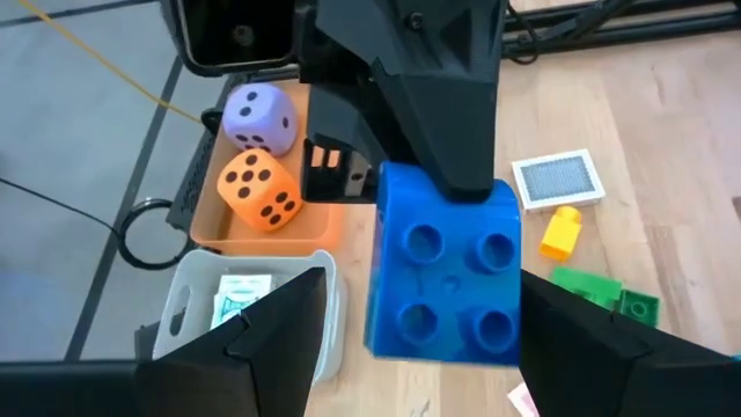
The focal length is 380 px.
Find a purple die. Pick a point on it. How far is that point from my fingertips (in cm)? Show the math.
Where the fingertips would meet: at (408, 278), depth ≈ 11.0 cm
Purple die: at (257, 116), depth ≈ 50.9 cm
Ahead = object depth - fingertip depth = 50.9 - 11.0 = 39.9 cm
Right of the fingertips ≈ -16.8 cm
Down from the fingertips ≈ -15.0 cm
Straight-line distance = sqrt(ahead^2 + right^2 + down^2) = sqrt(39.9^2 + (-16.8)^2 + (-15.0)^2) = 45.8 cm
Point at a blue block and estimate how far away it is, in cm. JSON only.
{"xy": [446, 266], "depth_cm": 8.2}
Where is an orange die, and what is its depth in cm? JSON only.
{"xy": [261, 190], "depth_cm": 45.3}
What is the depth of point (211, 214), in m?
0.502
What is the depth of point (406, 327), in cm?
7.8
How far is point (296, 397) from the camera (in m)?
0.081
